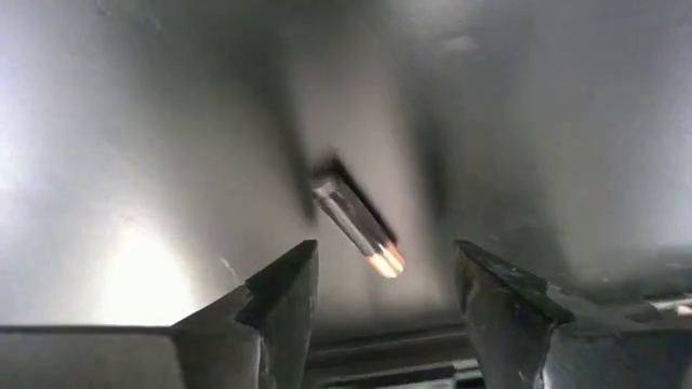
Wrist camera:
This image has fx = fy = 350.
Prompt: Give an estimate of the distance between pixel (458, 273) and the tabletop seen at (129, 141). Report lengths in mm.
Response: 99

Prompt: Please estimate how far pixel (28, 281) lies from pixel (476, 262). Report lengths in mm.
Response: 158

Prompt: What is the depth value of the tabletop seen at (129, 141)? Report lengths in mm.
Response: 94

